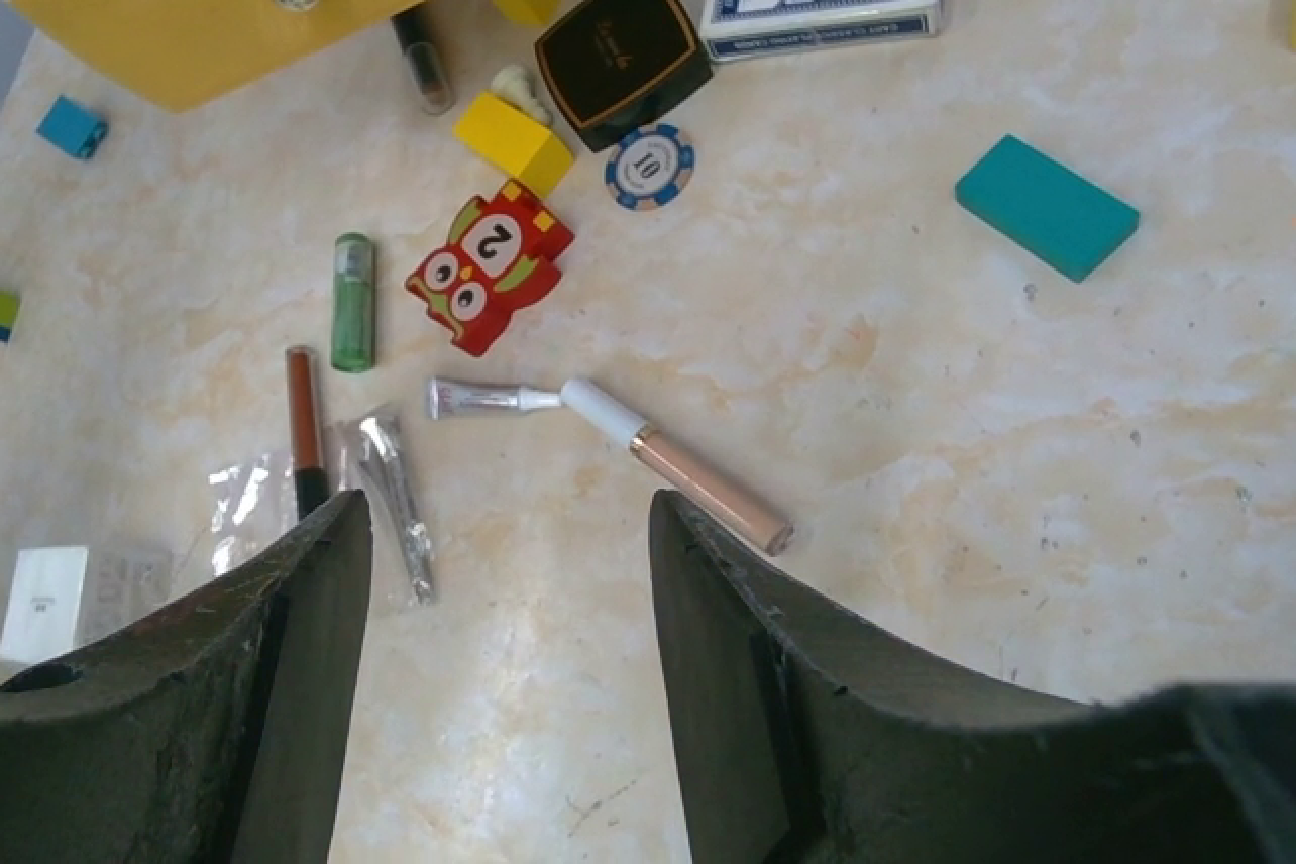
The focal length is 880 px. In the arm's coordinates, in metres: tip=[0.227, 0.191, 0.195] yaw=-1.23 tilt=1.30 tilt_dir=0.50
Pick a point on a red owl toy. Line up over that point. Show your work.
Red owl toy: at (487, 273)
Going straight down, the gripper lands at: (778, 623)
Error right in the picture ≈ -0.103 m
Error up in the picture ≈ 0.150 m
Picture right, in the arm's axes = (cos(yaw), sin(yaw)) = (cos(-1.23), sin(-1.23)) = (0.334, -0.942)
Picture up, in the arm's axes = (-sin(yaw), cos(yaw)) = (0.942, 0.334)
Move = error right · picture right + error up · picture up = -0.103 · (0.334, -0.942) + 0.150 · (0.942, 0.334) = (0.107, 0.147) m
Goal = tip + move = (0.227, 0.191) + (0.107, 0.147) = (0.334, 0.338) m
Length of the move = √(0.107² + 0.147²) = 0.182 m
Lined up to begin with (within 0.02 m)? 0.182 ≥ 0.02, so no
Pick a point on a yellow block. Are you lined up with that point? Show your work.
Yellow block: at (499, 132)
Going straight down, the gripper lands at: (778, 623)
Error right in the picture ≈ -0.092 m
Error up in the picture ≈ 0.214 m
Picture right, in the arm's axes = (cos(yaw), sin(yaw)) = (cos(-1.23), sin(-1.23)) = (0.334, -0.942)
Picture up, in the arm's axes = (-sin(yaw), cos(yaw)) = (0.942, 0.334)
Move = error right · picture right + error up · picture up = -0.092 · (0.334, -0.942) + 0.214 · (0.942, 0.334) = (0.171, 0.158) m
Goal = tip + move = (0.227, 0.191) + (0.171, 0.158) = (0.398, 0.349) m
Length of the move = √(0.171² + 0.158²) = 0.233 m
Lined up (within 0.02 m)? 0.233 ≥ 0.02, so no
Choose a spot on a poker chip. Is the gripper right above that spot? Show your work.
Poker chip: at (649, 168)
Going straight down, the gripper lands at: (778, 623)
Error right in the picture ≈ -0.032 m
Error up in the picture ≈ 0.188 m
Picture right, in the arm's axes = (cos(yaw), sin(yaw)) = (cos(-1.23), sin(-1.23)) = (0.334, -0.942)
Picture up, in the arm's axes = (-sin(yaw), cos(yaw)) = (0.942, 0.334)
Move = error right · picture right + error up · picture up = -0.032 · (0.334, -0.942) + 0.188 · (0.942, 0.334) = (0.166, 0.093) m
Goal = tip + move = (0.227, 0.191) + (0.166, 0.093) = (0.393, 0.284) m
Length of the move = √(0.166² + 0.093²) = 0.190 m
Lined up (within 0.02 m)? 0.190 ≥ 0.02, so no
